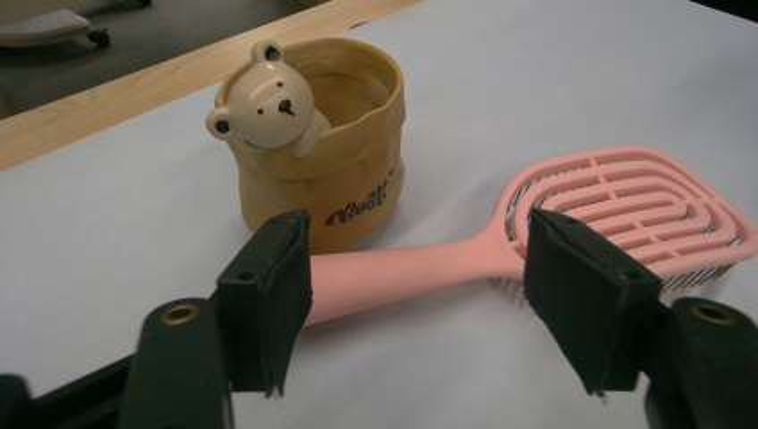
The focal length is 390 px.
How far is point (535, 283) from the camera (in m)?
0.095
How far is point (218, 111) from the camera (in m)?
0.121
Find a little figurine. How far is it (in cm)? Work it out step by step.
Location: (269, 115)
Edge pixels: (234, 82), (319, 138)
Size in pixels = √((319 − 234)² + (138 − 82)²) = 102 px
Physical size ≈ 3.3 cm
Depth = focal length × physical size ÷ size in pixels = 390 × 3.3 ÷ 102 = 12.6 cm
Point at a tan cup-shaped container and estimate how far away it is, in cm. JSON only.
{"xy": [340, 183], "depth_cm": 15.9}
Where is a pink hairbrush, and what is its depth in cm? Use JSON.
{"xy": [623, 188], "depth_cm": 18.2}
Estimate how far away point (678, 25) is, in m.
0.342
